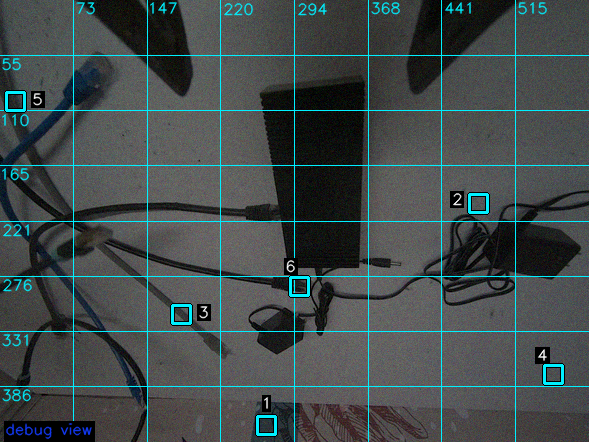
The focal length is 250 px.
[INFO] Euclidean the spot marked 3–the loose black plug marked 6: 7 in
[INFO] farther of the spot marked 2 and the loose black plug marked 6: the loose black plug marked 6
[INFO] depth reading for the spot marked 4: 12 in
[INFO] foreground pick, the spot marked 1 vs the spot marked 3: the spot marked 3
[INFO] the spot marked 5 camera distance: 8 in
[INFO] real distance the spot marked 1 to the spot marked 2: 20 in
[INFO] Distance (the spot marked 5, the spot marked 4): 25 in
